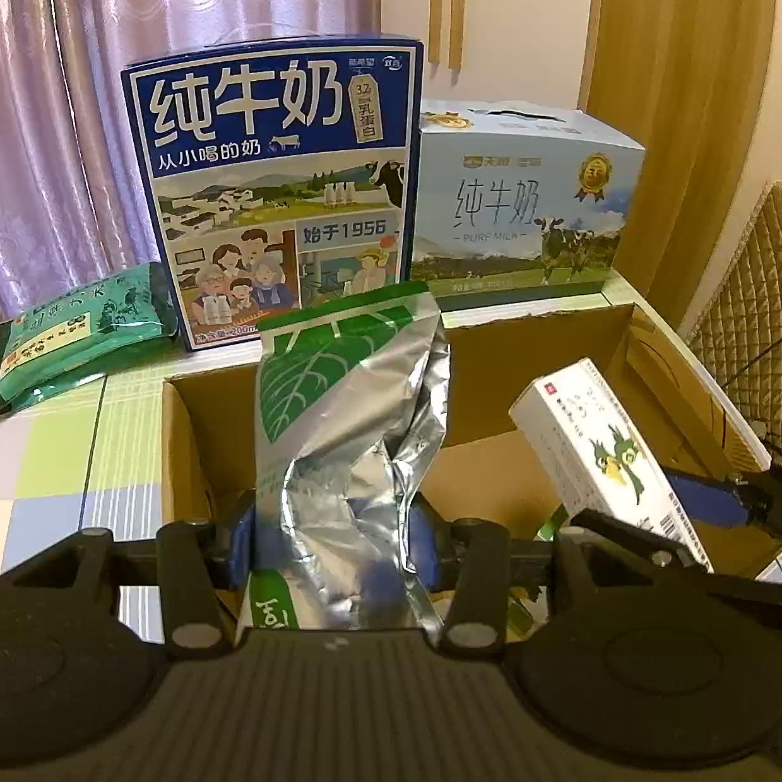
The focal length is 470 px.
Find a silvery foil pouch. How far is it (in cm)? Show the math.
Position in the image: (351, 397)
Opposite edges: (256, 451), (433, 458)
Span in the image = √((433 − 256)² + (458 − 451)²) = 177 px
Actual span ≈ 5.3 cm
Distance = focal length × actual span / span in the image = 470 × 5.3 / 177 = 14.1 cm
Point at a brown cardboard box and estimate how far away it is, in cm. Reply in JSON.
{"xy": [488, 474], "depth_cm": 35.6}
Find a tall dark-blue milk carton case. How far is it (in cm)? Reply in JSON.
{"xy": [277, 152], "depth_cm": 33.3}
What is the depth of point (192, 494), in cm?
23.4
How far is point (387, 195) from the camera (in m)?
0.384
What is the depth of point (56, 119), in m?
0.929
